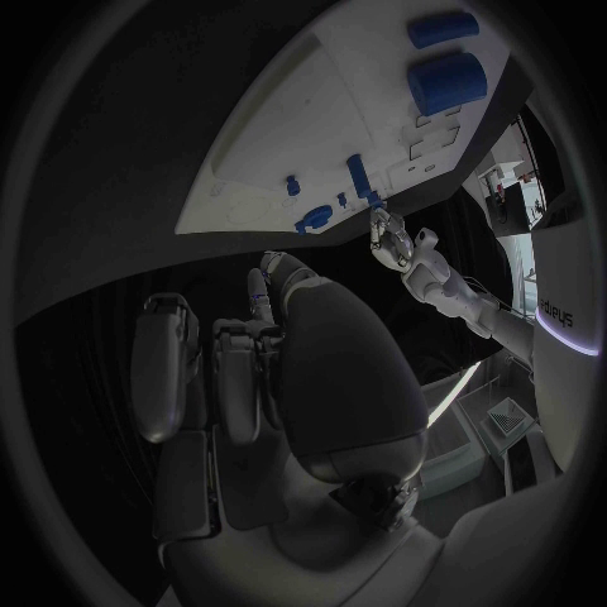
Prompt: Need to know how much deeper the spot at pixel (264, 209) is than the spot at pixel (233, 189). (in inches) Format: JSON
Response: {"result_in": 3}

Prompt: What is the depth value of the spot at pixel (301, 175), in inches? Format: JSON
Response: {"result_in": 6}

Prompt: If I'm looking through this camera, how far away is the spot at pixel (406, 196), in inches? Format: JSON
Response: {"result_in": 15}

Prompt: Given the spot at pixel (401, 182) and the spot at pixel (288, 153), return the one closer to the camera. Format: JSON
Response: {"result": "spot at pixel (288, 153)"}

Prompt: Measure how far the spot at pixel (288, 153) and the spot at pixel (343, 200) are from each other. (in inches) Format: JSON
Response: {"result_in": 7}

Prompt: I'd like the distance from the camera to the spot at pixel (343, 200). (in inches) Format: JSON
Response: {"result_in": 11}

